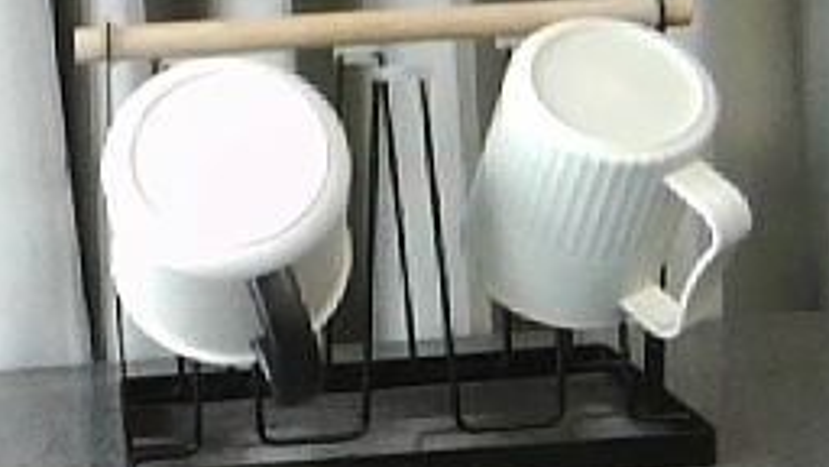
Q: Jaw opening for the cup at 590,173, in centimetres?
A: 9.6 cm
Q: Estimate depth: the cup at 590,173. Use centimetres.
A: 55.9 cm
